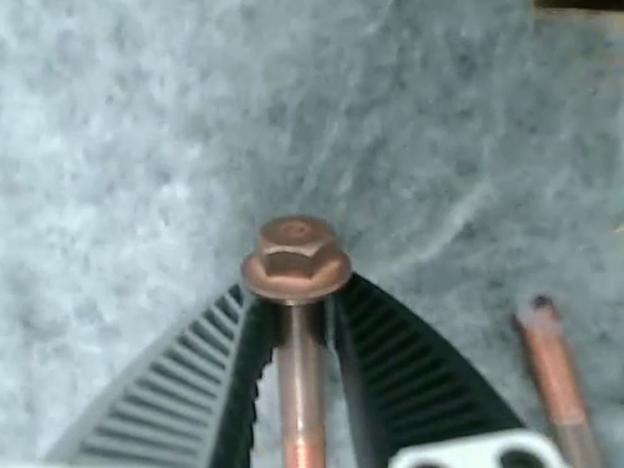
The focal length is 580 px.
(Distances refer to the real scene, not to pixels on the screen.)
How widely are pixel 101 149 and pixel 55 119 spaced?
0.012m

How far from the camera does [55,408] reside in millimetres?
149

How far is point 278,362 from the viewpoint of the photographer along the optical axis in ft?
0.398

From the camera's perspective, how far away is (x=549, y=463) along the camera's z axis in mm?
75

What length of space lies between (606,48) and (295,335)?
89 millimetres

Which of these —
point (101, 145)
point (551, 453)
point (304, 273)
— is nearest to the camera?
point (551, 453)

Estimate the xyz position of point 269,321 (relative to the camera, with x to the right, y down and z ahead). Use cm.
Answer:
(-0.8, 1.7, 11.5)

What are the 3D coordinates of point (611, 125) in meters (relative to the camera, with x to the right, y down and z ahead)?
(0.066, -0.024, 0.123)

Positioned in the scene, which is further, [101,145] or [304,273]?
[101,145]

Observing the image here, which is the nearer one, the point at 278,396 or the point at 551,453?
the point at 551,453

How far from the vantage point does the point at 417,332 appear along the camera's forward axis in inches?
4.07

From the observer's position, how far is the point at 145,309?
0.461 feet

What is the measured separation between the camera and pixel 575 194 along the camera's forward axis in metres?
0.128

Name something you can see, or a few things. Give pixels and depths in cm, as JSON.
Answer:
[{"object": "bolt", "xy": [297, 264], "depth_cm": 11.0}]

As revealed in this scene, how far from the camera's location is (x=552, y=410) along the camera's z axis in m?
0.133

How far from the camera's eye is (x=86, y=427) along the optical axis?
8.6 cm

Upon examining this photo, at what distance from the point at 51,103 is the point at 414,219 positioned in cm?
8.4

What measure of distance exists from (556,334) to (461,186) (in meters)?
0.040
